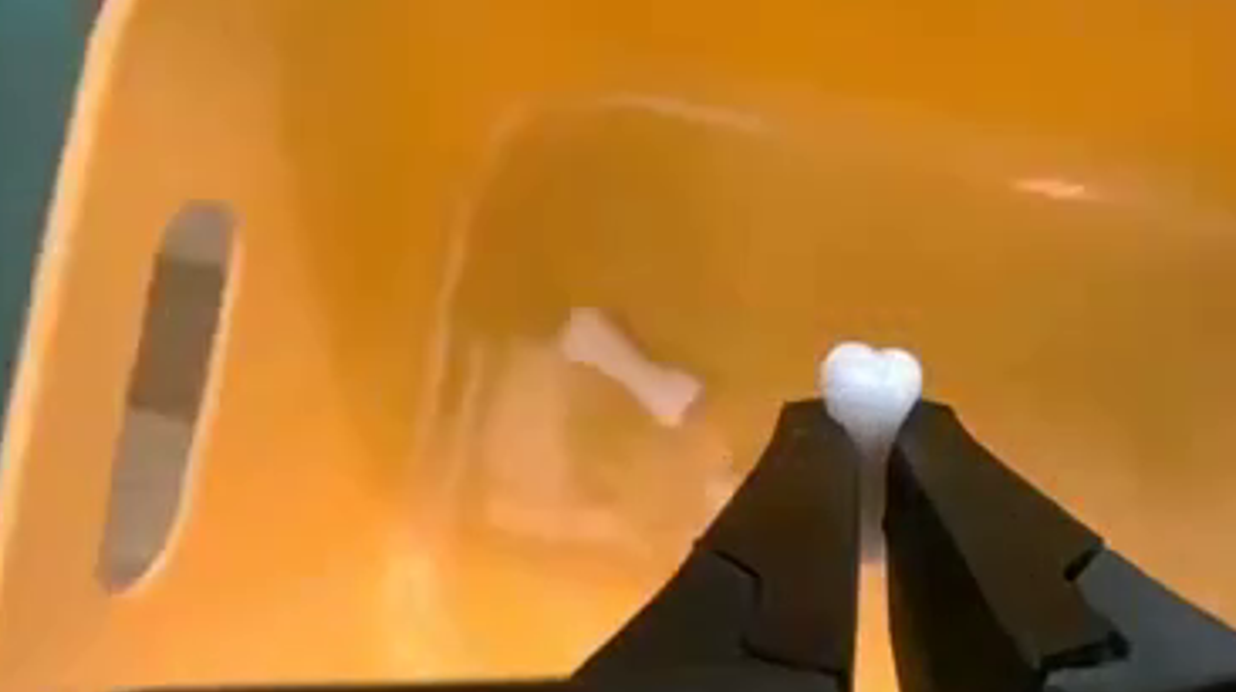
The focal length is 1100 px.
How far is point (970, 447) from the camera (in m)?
0.094
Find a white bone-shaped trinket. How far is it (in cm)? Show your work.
Position in the image: (629, 366)
Edges: (567, 325), (690, 409)
Size in the image = √((690 − 567)² + (409 − 325)²) = 149 px
True size ≈ 2.5 cm
Depth = focal length × true size ÷ size in the image = 1100 × 2.5 ÷ 149 = 18.5 cm
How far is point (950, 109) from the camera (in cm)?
16.7
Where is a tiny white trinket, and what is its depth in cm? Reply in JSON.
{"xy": [869, 379], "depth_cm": 10.4}
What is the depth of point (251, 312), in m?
0.138
